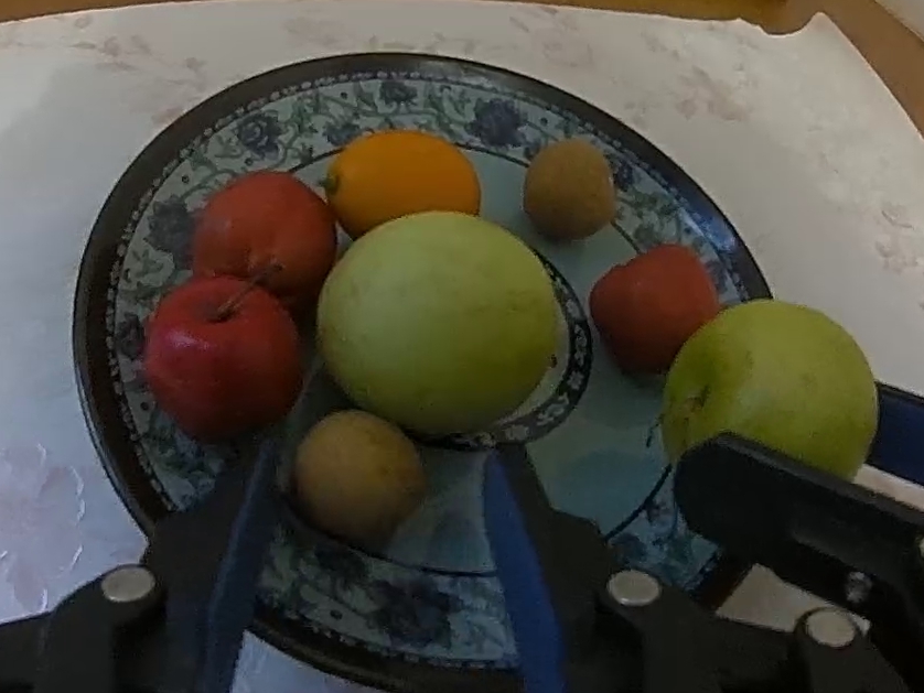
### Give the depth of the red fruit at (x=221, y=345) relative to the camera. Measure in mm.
The camera is 118 millimetres from the red fruit at (x=221, y=345).

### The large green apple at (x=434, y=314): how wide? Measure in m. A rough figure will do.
I'd estimate 0.04 metres.

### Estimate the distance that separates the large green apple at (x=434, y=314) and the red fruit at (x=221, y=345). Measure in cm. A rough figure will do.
~4 centimetres

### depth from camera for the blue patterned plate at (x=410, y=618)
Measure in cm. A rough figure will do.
Around 12 centimetres.

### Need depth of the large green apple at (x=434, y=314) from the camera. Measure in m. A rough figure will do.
Looks like 0.12 metres.

